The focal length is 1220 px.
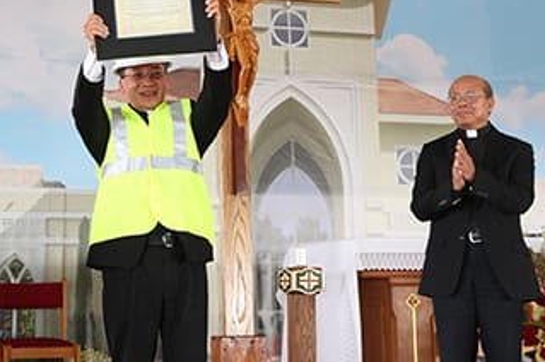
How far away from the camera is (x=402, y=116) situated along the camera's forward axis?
28.5ft

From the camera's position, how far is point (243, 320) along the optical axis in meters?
4.74

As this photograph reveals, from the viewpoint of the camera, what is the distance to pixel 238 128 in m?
4.92

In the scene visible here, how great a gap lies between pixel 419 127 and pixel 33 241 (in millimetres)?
2875

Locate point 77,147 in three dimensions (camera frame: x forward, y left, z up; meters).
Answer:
(7.77, 1.25, 0.21)

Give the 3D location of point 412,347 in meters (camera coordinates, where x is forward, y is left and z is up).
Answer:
(5.37, -0.60, -0.72)

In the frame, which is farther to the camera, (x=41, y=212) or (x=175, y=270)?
(x=41, y=212)

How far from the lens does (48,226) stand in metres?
7.62

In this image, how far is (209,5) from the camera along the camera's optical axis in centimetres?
388

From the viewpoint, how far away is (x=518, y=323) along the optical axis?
14.9ft

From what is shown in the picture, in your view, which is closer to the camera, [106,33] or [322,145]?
[106,33]

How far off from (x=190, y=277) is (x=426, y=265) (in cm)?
118

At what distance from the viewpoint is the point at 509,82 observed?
879cm

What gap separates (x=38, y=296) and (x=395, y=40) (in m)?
3.13

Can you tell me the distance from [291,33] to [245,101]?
376 centimetres

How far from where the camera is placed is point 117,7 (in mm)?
3873

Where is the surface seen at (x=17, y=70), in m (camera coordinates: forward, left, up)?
(7.60, 1.61, 0.70)

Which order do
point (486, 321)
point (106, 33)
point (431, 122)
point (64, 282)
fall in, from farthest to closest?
point (431, 122), point (64, 282), point (486, 321), point (106, 33)

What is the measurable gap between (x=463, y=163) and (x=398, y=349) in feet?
3.93

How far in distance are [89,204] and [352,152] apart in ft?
6.47

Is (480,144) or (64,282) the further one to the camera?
(64,282)

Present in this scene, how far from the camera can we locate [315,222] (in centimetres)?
853

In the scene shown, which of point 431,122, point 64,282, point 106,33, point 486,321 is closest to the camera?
point 106,33
